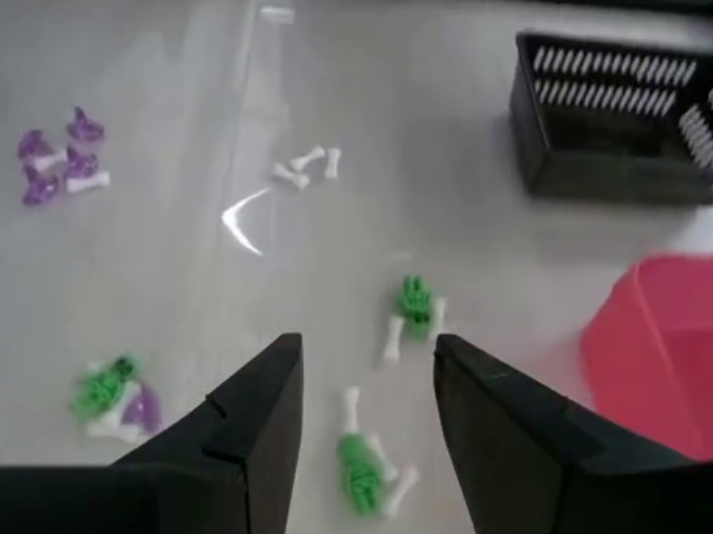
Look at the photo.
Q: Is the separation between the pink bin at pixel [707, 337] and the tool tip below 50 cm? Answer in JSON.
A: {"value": true}
